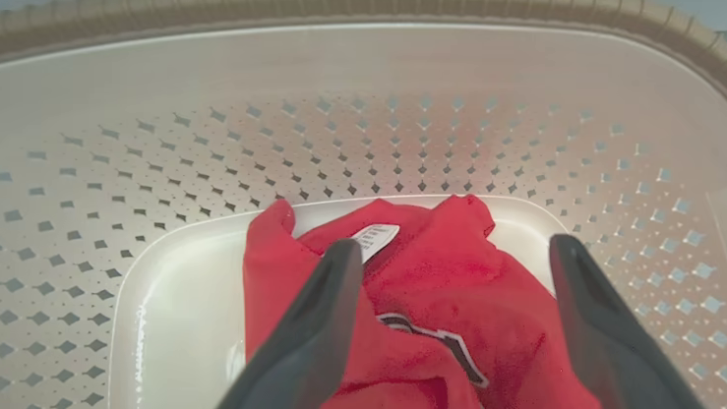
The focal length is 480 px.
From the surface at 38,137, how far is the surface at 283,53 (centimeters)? I'd say 8.6 centimeters.
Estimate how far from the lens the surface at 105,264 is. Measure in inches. It's 9.1 inches away.
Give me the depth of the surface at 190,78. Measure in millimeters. I'd say 142 millimeters.
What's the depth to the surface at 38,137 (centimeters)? Its depth is about 16.4 centimeters.
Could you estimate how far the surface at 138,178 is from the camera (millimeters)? About 193 millimeters.
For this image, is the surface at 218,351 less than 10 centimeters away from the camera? No.
